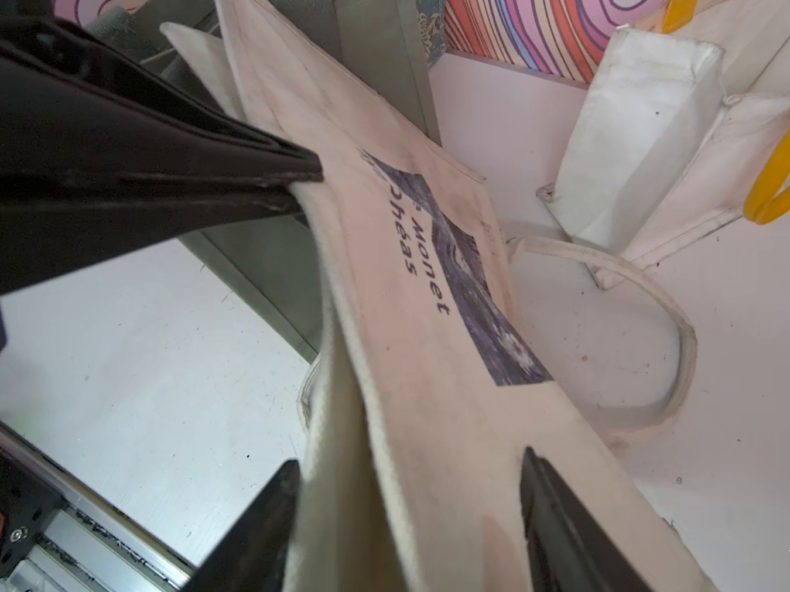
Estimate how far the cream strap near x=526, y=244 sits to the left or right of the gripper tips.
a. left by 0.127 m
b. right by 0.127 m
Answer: b
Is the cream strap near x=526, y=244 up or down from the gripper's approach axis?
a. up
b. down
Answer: b
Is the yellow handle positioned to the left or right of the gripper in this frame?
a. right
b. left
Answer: a
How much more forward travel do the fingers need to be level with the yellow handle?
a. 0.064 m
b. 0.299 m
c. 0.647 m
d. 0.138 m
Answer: b
